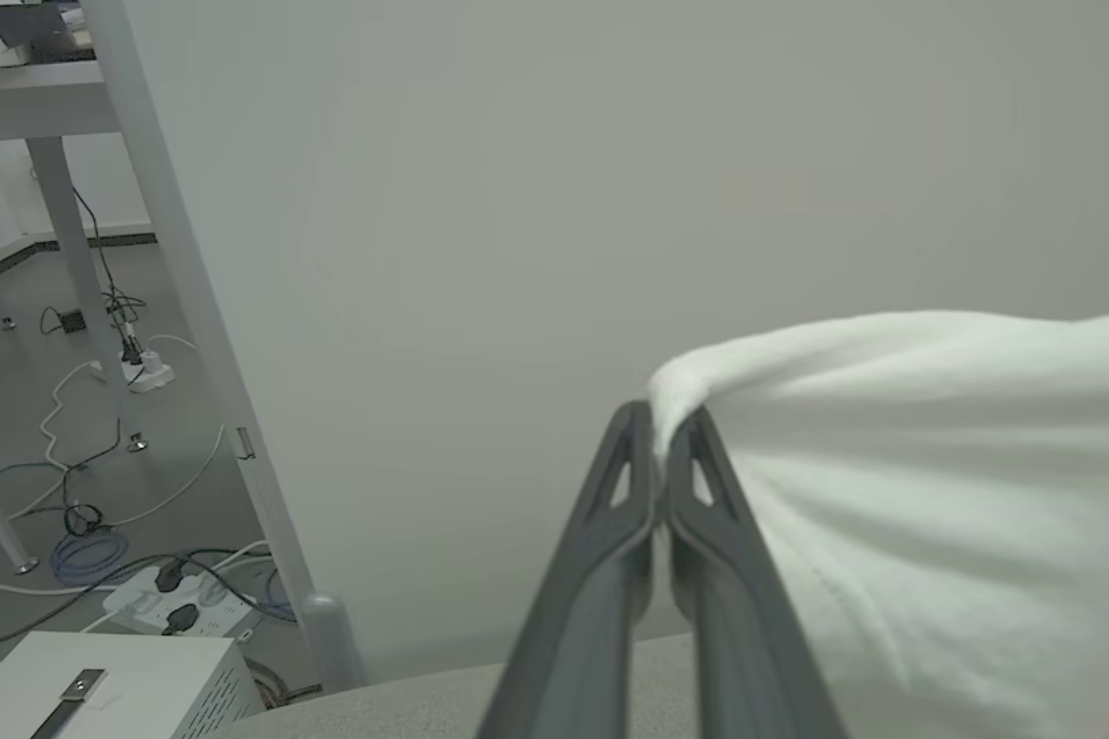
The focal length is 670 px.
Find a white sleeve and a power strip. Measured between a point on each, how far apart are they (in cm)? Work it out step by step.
White sleeve: at (1010, 471), depth ≈ 12.8 cm
Power strip: at (139, 607), depth ≈ 94.3 cm
Offset across the image ≈ 84.7 cm
Depth offset = 94.3 - 12.8 = 81.5 cm
Distance = sqrt(offset across the image^2 + depth offset^2) = sqrt(84.7^2 + 81.5^2) = 117.5 cm
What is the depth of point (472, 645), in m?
0.749
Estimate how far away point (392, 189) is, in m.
0.500
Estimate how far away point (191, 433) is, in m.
1.412
